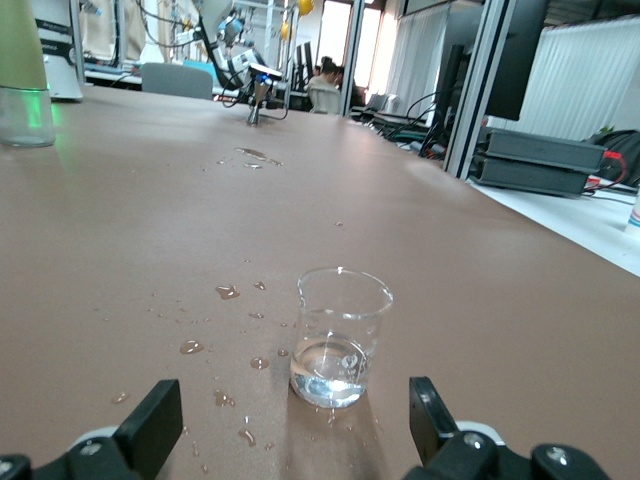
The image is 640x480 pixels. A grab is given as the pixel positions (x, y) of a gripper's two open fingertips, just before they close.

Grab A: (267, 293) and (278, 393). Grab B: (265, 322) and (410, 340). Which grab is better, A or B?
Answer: B

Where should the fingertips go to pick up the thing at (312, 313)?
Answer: [[271, 321], [402, 349]]

